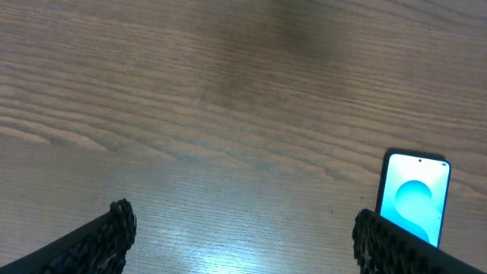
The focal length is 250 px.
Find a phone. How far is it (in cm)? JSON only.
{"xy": [416, 171], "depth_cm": 27.5}
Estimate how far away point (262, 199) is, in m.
0.274
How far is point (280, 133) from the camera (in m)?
0.276
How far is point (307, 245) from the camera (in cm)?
27.7
